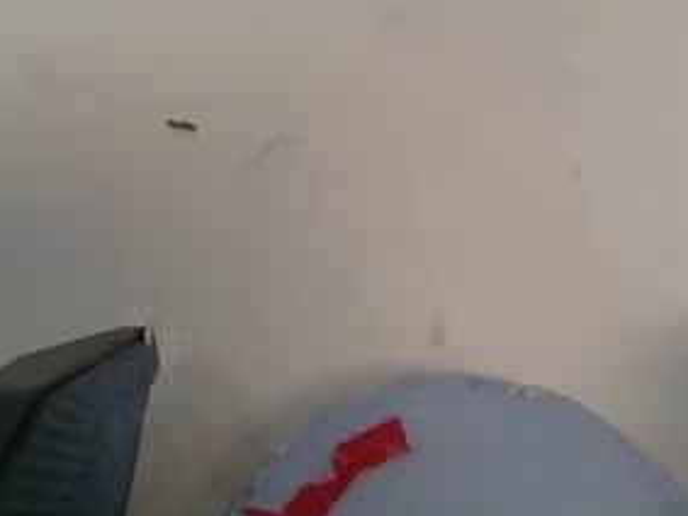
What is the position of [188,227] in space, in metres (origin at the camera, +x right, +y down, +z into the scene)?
(-0.022, -0.004, 0.140)

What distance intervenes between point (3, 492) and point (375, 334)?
6.7cm

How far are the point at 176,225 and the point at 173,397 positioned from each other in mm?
30

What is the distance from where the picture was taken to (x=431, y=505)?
9.3cm

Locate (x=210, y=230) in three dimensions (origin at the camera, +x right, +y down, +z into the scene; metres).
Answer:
(-0.019, -0.004, 0.139)

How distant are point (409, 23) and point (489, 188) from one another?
39 millimetres

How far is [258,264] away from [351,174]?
0.022 m

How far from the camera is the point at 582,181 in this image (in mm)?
145

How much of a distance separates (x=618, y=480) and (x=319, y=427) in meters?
0.031

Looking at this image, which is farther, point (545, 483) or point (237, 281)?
point (237, 281)

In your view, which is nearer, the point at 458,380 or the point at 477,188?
the point at 458,380

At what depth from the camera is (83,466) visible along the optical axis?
0.080 meters

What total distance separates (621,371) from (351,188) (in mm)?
48

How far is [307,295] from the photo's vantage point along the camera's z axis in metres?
0.131

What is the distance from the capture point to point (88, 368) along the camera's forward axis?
8.3 cm

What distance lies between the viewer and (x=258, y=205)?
0.468 feet

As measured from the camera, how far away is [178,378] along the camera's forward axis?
0.122 meters

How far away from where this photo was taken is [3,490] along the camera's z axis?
6.6 cm

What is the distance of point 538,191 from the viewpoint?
0.144 meters

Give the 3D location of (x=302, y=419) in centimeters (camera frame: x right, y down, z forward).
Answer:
(-0.5, 2.0, 11.7)
